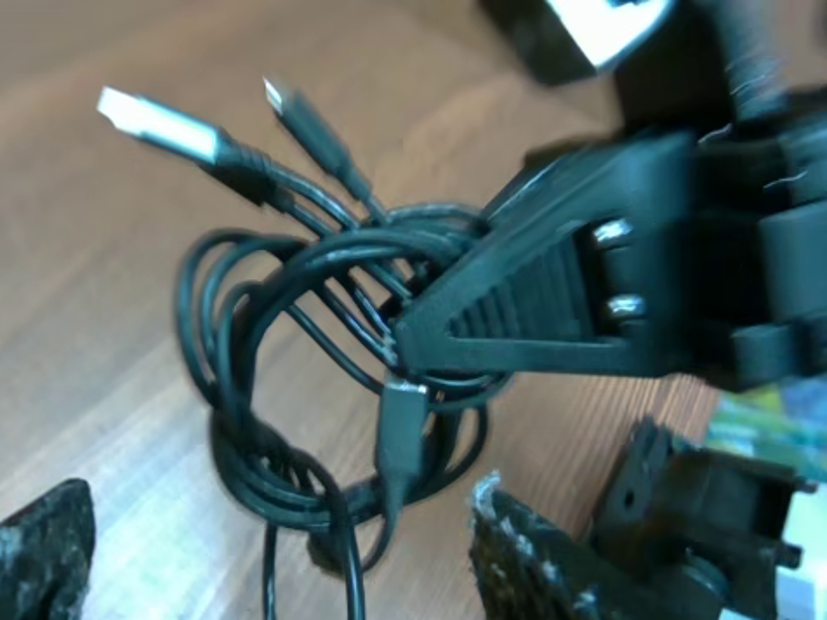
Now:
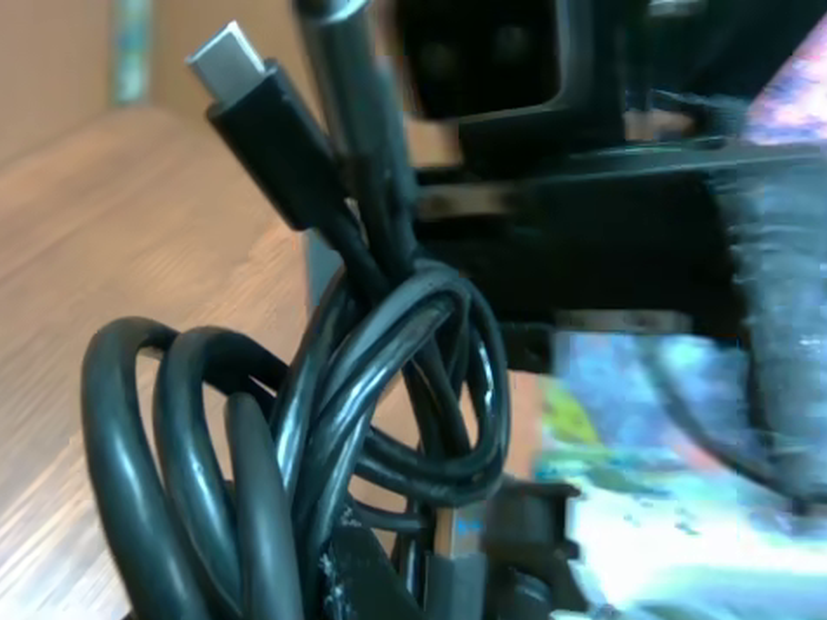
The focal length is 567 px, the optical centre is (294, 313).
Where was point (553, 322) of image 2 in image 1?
moved
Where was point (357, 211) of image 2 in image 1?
moved
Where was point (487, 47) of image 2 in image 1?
moved
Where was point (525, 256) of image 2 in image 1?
moved
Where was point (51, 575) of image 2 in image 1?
[160, 444]
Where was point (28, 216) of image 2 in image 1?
[166, 78]
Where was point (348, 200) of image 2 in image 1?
moved
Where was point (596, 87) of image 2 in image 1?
moved
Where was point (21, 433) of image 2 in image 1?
[143, 301]
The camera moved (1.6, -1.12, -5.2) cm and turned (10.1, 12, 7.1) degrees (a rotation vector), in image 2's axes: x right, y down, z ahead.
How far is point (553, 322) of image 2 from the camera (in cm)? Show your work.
Match in image 1: it moved, so can't triangulate
Estimated depth: about 17.6 cm
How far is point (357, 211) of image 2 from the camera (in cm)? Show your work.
Match in image 1: it moved, so can't triangulate
Estimated depth: about 10.0 cm
